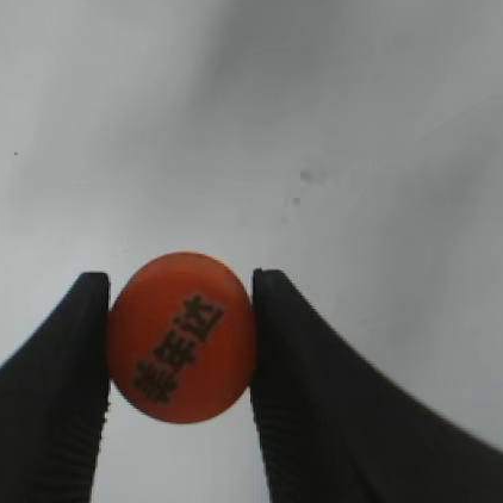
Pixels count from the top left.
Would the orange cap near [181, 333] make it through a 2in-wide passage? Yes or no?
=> yes
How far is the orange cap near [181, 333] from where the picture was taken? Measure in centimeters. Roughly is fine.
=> around 10cm
